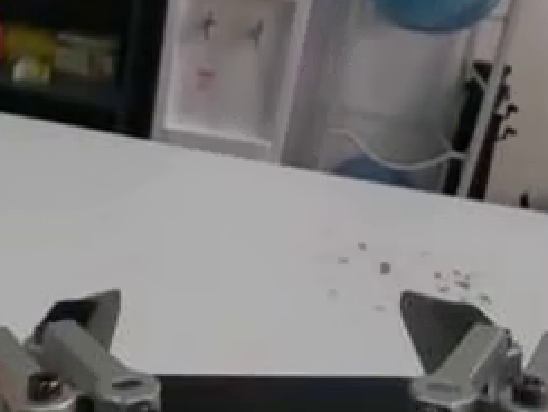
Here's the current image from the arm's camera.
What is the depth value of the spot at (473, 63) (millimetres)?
About 1866 millimetres.

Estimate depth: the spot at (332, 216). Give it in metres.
About 0.592 metres.

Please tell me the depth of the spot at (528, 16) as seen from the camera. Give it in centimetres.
191.3 centimetres.

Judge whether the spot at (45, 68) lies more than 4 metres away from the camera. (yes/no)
no

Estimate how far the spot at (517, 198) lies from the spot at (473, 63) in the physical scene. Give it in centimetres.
That's roughly 46.8 centimetres.

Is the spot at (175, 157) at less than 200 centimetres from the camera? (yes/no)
yes

